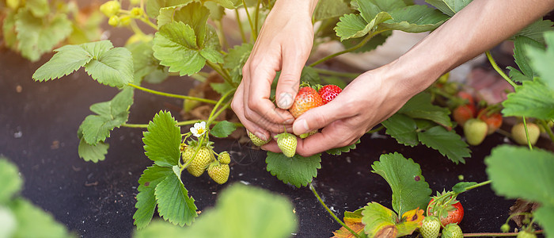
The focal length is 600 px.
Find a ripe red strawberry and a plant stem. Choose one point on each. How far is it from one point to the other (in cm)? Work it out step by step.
Ripe red strawberry: at (305, 101), depth ≈ 66.2 cm
Plant stem: at (172, 94), depth ≈ 78.9 cm
Gap in the image plane ≈ 16.9 cm
Depth gap = 78.9 - 66.2 = 12.7 cm
Distance = √(gap in the image plane² + depth gap²) = √(16.9² + 12.7²) = 21.1 cm
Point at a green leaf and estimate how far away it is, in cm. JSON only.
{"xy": [415, 19], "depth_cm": 73.3}
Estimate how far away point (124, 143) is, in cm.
86.3
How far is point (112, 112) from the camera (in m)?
0.797
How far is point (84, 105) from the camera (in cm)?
95.5
